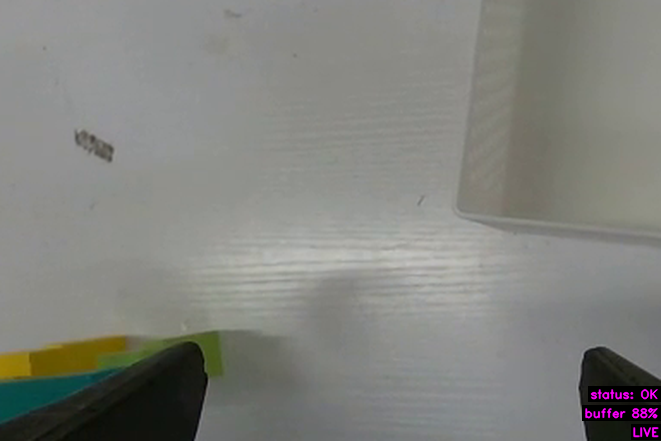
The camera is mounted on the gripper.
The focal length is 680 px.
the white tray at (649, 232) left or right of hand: right
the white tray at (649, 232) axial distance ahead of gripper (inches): 5.1
